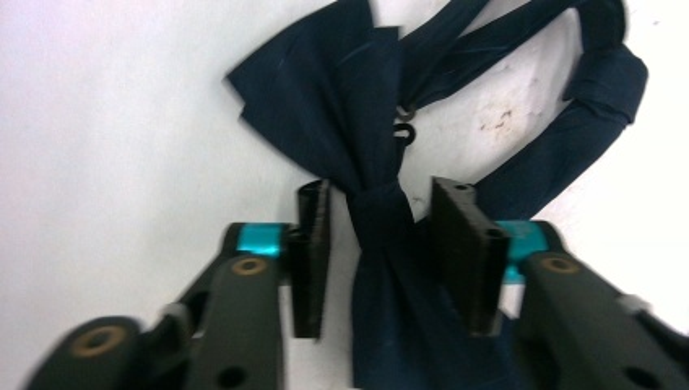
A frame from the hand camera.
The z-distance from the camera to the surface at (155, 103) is 11 cm.
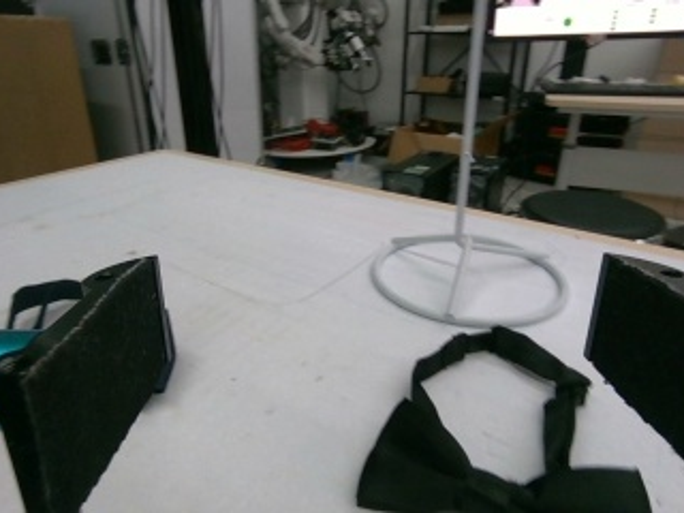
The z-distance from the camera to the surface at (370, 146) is 318 cm.
